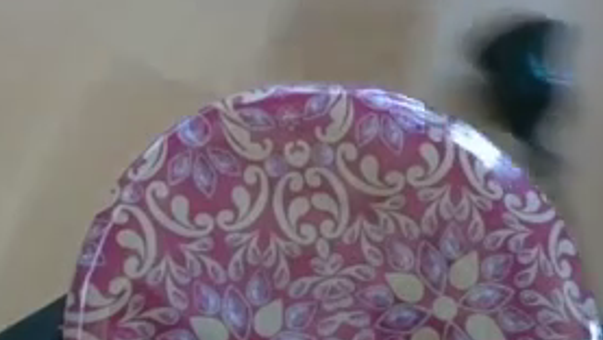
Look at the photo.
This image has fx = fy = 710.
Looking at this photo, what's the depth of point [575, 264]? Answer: 3.3 inches.
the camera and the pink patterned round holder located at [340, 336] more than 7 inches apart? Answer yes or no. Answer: No.
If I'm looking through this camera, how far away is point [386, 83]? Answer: 9.8 inches.
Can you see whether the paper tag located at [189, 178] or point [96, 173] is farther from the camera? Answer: No paper tag in view.
